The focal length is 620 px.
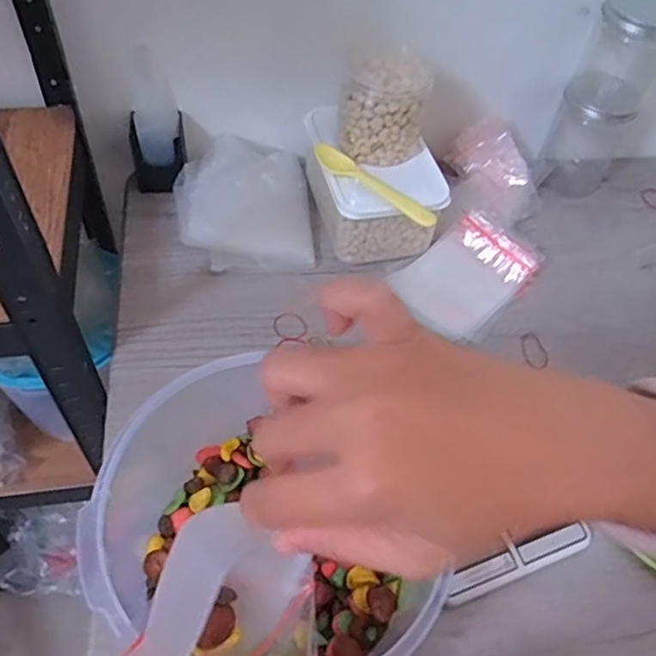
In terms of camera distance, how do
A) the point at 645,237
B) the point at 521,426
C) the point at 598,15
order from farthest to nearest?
the point at 645,237, the point at 598,15, the point at 521,426

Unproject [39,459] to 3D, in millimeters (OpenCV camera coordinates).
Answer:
(-394, 180, 847)

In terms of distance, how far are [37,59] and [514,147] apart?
568 millimetres

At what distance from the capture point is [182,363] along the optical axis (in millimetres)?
636

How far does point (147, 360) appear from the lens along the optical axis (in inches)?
24.89

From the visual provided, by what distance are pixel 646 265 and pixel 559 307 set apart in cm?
14.9

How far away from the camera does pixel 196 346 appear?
64.8cm

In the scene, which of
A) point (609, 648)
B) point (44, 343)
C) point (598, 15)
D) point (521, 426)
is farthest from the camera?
point (598, 15)

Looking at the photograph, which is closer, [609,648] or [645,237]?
[609,648]

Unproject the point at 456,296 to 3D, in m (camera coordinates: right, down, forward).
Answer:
(0.144, -0.036, 0.696)

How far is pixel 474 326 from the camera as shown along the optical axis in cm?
67.8

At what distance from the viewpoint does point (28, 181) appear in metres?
0.635

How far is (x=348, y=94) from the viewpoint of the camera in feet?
2.165

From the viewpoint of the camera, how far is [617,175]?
33.54 inches

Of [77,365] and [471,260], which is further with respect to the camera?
[471,260]

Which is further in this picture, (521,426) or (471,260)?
(471,260)

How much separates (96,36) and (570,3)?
0.536 meters

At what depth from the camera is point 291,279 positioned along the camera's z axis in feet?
2.322

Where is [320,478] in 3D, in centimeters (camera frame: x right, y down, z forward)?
(-0.2, 4.6, 19.0)

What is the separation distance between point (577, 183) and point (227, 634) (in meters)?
0.776

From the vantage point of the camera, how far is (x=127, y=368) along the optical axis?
2.046ft

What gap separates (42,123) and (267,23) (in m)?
0.273

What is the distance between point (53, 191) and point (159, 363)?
8.07 inches
